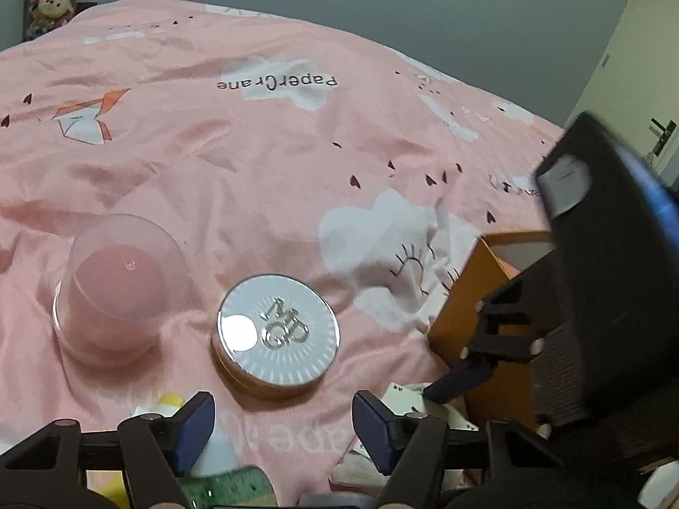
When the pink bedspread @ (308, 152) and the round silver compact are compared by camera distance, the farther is the pink bedspread.
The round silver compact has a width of 3 inches.
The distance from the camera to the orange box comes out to 9 inches.
